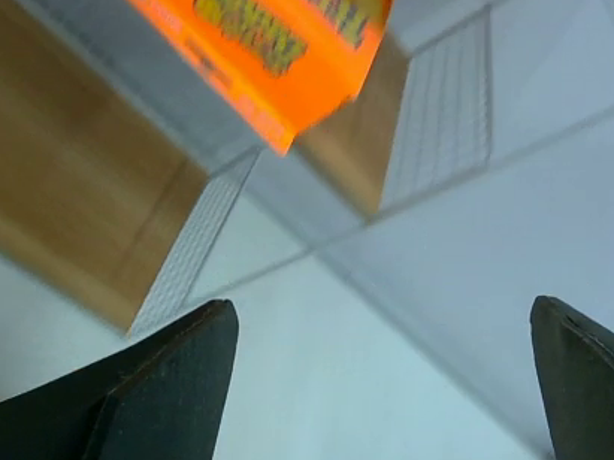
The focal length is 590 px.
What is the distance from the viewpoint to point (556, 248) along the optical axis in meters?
0.636

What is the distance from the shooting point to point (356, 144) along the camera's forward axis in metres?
0.325

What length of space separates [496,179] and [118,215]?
36.4 centimetres

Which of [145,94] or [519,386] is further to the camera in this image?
[519,386]

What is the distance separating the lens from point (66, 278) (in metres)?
0.439

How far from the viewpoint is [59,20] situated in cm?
52.8

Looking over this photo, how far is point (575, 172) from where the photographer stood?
1.835ft

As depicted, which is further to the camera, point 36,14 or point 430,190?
point 36,14

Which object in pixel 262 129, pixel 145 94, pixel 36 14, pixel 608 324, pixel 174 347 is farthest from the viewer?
pixel 608 324

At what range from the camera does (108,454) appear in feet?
0.281

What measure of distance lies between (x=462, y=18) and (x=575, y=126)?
157 millimetres

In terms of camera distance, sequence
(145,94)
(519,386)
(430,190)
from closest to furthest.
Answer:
1. (430,190)
2. (145,94)
3. (519,386)

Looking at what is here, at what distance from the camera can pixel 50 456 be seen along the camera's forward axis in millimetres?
72

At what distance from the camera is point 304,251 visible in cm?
66.5

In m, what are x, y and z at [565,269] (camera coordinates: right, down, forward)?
(0.304, 0.047, 0.656)

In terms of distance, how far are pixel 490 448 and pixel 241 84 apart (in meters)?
0.724

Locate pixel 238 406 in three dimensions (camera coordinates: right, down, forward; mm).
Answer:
(-59, 154, 517)

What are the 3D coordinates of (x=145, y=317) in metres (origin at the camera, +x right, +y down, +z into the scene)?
(-0.126, 0.069, 0.479)

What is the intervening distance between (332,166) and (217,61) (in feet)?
0.247

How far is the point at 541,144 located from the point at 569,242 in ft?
0.471

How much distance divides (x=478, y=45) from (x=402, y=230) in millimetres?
282

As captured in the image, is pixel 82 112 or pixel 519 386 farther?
pixel 519 386

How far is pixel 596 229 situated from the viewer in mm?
604
